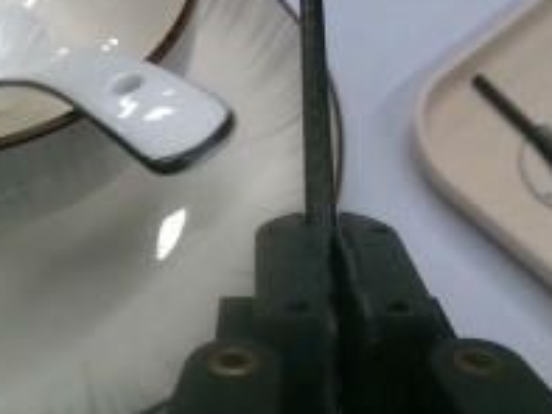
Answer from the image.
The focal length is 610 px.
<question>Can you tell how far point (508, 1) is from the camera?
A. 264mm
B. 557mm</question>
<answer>A</answer>
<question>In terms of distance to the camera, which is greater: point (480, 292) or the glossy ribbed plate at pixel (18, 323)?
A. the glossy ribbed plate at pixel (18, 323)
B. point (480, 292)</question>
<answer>B</answer>
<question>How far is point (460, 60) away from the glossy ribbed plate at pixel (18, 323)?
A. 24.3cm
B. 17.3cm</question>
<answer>B</answer>
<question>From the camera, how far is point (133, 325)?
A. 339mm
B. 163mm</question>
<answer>B</answer>
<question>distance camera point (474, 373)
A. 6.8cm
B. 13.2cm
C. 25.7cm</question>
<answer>A</answer>
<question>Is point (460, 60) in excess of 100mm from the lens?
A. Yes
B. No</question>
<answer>A</answer>
